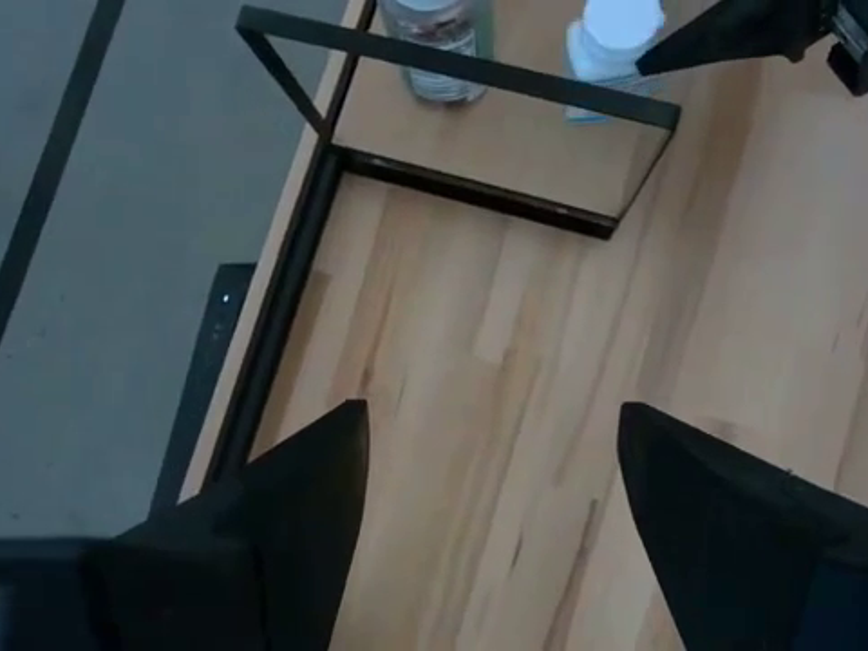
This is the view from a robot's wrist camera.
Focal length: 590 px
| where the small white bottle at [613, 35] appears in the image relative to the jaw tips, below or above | above |
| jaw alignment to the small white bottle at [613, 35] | 71 mm right and 96 mm up |
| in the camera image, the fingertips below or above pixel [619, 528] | above |
